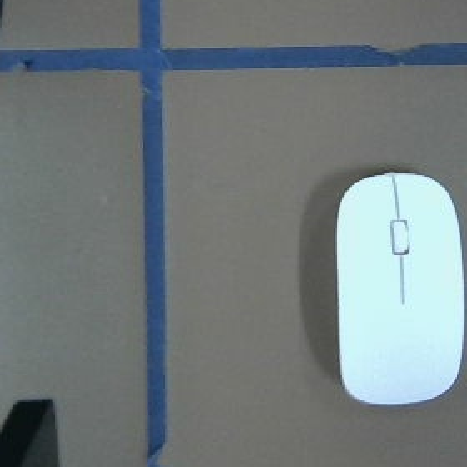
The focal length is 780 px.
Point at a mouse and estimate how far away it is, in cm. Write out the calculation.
Pixel: (399, 251)
Edge pixels: (397, 173), (403, 403)
Span in pixels = √((403 − 397)² + (403 − 173)²) = 230 px
True span ≈ 10.9 cm
Distance = focal length × true span ÷ span in pixels = 780 × 10.9 ÷ 230 = 37.0 cm
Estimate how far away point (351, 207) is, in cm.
35.7
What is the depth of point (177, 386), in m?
0.39
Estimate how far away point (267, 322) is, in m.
0.38
